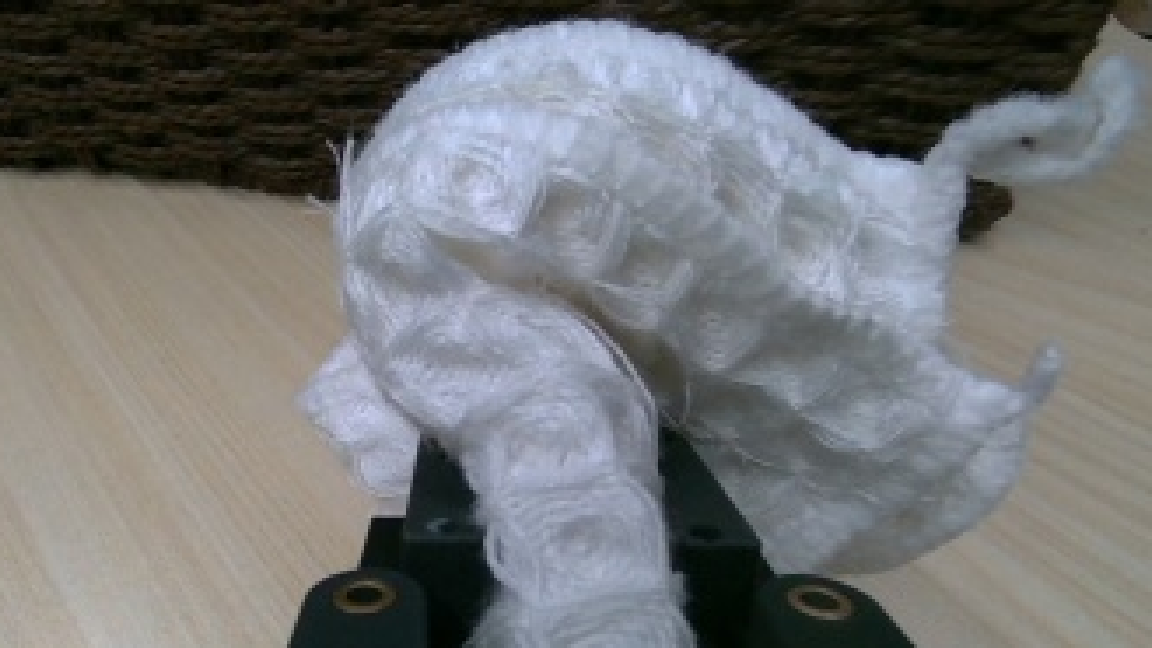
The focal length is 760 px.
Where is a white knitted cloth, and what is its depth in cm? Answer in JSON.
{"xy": [635, 253], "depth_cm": 7.9}
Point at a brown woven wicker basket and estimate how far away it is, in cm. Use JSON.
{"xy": [176, 89], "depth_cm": 23.2}
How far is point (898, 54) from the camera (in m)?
0.20
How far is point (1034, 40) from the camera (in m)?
0.19
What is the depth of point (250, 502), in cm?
18.5
